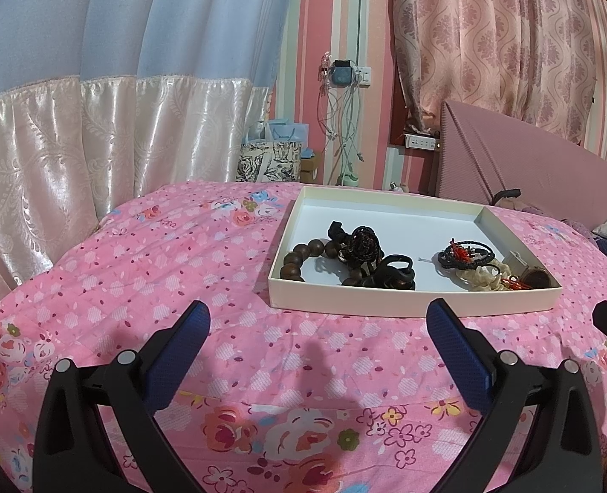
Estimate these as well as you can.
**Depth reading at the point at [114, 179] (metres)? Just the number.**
0.356

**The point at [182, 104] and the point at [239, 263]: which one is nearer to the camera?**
point at [239, 263]

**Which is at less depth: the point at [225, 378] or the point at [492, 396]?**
point at [492, 396]

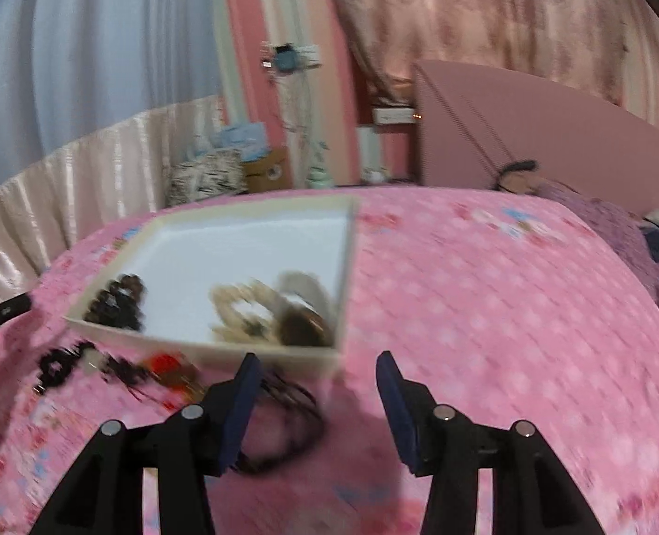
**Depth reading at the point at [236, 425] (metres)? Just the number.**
0.072

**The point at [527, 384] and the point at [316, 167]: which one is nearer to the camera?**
point at [527, 384]

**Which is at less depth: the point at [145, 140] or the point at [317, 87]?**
point at [145, 140]

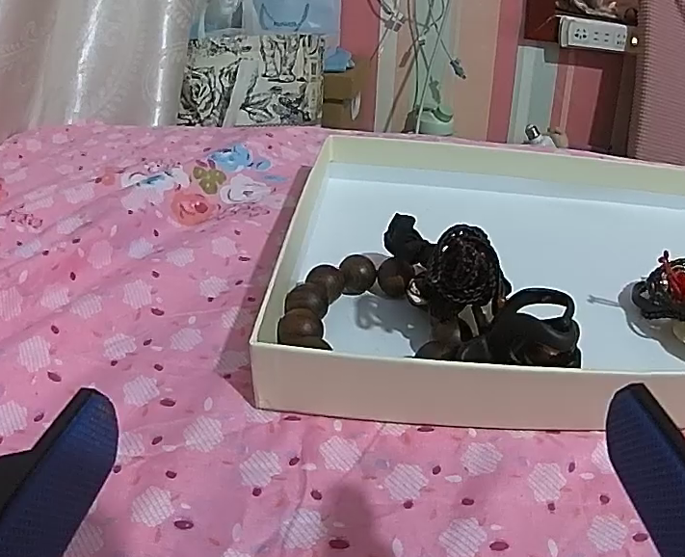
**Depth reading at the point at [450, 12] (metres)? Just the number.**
1.081

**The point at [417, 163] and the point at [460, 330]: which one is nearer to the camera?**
point at [460, 330]

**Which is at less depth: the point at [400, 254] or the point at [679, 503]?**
point at [679, 503]

